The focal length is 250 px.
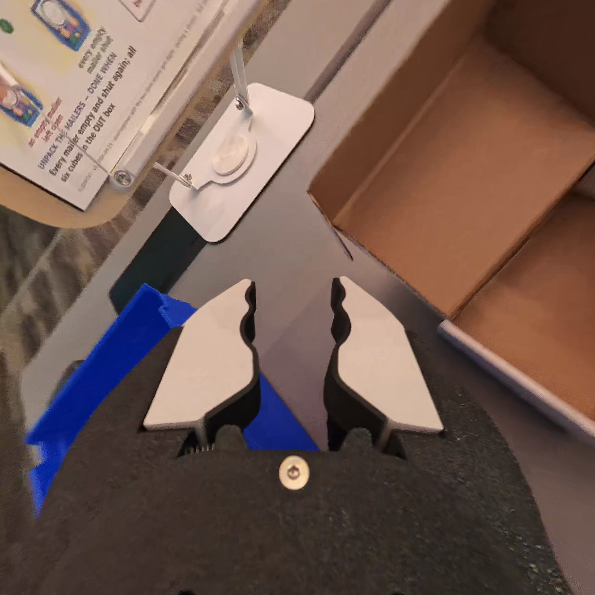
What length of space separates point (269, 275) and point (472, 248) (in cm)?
20.1

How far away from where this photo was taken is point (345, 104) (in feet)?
1.004

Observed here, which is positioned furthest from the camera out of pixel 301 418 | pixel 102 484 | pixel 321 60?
pixel 321 60

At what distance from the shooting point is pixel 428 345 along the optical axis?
0.216 metres

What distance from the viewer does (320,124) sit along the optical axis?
0.316 metres

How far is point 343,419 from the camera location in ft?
0.239

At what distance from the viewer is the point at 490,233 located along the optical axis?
0.536ft

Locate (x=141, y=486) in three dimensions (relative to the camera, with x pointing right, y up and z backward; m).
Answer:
(-0.029, -0.036, -0.047)

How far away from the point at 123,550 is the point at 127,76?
0.919 feet

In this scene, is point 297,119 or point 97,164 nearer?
point 97,164

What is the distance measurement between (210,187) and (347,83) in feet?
0.739

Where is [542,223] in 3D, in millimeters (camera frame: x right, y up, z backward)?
(195, 59, -199)

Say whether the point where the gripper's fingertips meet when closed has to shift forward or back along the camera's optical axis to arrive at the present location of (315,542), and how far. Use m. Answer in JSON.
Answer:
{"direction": "back", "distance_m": 0.103}

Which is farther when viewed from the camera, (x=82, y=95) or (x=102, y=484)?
(x=82, y=95)

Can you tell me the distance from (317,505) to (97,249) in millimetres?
2396

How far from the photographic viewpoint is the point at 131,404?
0.214 ft

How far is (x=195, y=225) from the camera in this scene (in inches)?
14.48

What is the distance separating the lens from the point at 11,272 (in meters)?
2.503

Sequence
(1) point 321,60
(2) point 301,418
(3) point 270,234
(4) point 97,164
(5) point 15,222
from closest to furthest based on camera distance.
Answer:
(4) point 97,164 < (2) point 301,418 < (3) point 270,234 < (1) point 321,60 < (5) point 15,222

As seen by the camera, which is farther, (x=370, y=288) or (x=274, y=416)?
(x=370, y=288)

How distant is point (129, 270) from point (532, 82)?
50.7 cm

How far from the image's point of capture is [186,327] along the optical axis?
0.092 meters

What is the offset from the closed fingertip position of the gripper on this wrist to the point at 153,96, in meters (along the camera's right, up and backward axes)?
(-0.116, 0.155, -0.059)

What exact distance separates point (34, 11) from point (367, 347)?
11.47 inches

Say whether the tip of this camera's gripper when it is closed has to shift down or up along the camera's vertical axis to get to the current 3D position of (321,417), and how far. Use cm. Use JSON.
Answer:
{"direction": "down", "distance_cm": 12.4}

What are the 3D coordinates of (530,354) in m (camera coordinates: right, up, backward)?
(0.175, -0.042, -0.187)

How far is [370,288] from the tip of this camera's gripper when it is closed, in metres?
0.127
